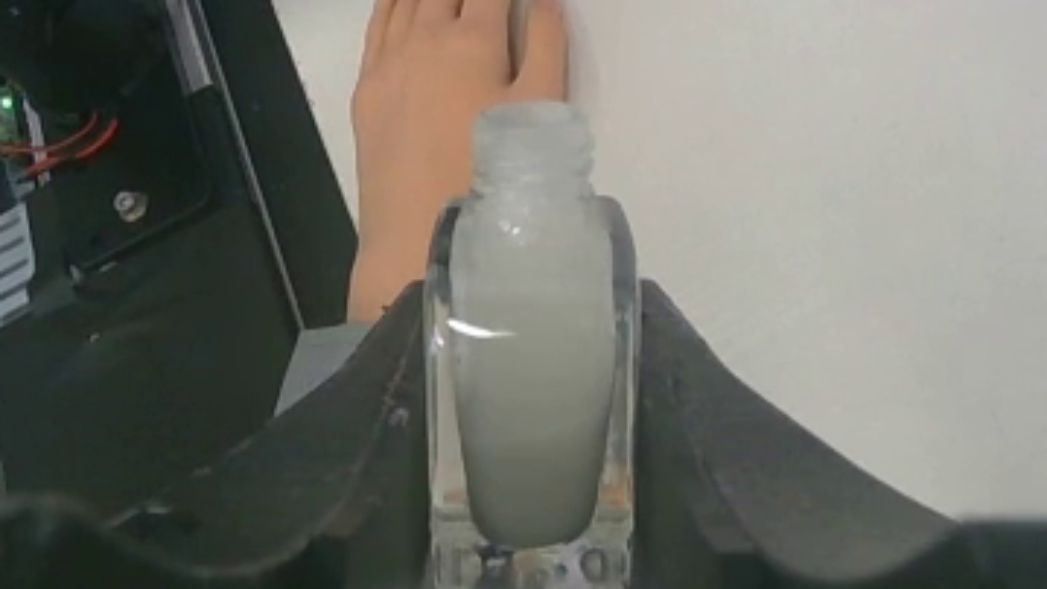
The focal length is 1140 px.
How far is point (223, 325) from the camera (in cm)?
45.1
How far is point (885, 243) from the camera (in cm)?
40.3
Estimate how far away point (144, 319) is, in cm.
46.1
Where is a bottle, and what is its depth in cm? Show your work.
Pixel: (532, 287)
Endpoints: (427, 351), (634, 351)
Size in pixels = 634 - 427 = 207 px
Actual size ≈ 2.1 cm
Distance from the camera = focal length * actual size / size in pixels = 1140 * 2.1 / 207 = 11.6 cm
